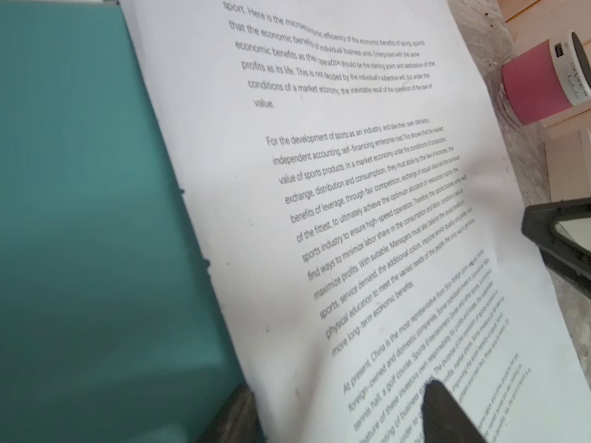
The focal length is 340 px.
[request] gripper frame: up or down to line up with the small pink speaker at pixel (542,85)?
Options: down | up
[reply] up
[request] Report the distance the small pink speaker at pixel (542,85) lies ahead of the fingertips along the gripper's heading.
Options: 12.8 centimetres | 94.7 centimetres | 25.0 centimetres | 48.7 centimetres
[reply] 25.0 centimetres
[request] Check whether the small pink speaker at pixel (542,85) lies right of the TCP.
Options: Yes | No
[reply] Yes
